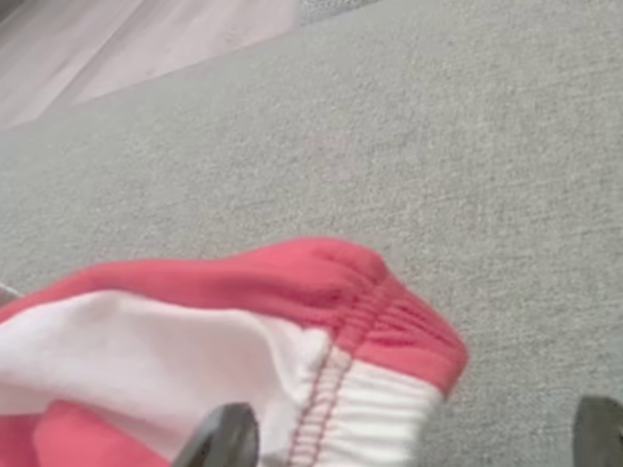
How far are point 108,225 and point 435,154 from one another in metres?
0.117

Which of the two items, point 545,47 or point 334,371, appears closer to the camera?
point 334,371

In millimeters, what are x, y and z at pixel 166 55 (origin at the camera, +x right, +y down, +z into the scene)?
(-308, -377, 1846)

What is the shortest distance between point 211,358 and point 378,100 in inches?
6.37

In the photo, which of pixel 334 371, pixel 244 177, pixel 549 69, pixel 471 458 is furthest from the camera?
pixel 244 177

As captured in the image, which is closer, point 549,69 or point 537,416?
point 537,416

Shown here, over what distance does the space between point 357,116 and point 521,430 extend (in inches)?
5.73

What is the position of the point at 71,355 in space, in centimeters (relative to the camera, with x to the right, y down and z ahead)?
(-4.0, 2.1, 13.8)

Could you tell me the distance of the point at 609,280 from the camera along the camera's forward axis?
0.516 ft

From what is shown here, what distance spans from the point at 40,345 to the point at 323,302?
2.16 inches

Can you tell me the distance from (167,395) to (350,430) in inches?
1.38

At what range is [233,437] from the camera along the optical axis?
0.319 feet

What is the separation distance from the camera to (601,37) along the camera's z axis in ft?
0.777

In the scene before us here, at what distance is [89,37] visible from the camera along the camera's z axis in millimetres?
2277

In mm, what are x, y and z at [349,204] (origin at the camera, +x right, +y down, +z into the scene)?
(11, -8, 220)

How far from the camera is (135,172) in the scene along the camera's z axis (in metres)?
0.304

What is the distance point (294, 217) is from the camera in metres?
0.227

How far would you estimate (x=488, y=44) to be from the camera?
0.871 feet

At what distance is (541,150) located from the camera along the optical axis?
0.203 meters

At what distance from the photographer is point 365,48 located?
1.033 feet

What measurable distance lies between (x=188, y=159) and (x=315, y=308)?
0.604 feet

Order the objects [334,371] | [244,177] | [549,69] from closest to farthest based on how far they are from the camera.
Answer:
[334,371]
[549,69]
[244,177]
